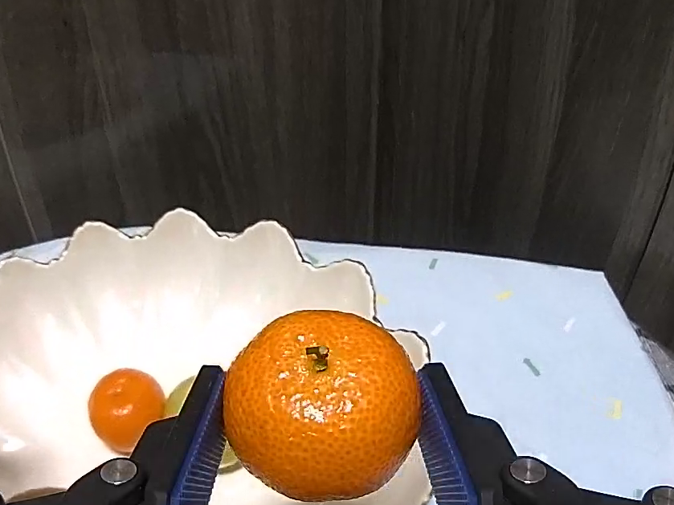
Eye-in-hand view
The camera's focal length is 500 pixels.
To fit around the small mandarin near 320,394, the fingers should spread 4.2 centimeters.
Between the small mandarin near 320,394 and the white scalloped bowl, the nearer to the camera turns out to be the small mandarin.
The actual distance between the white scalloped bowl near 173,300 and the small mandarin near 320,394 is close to 23.3 centimeters.
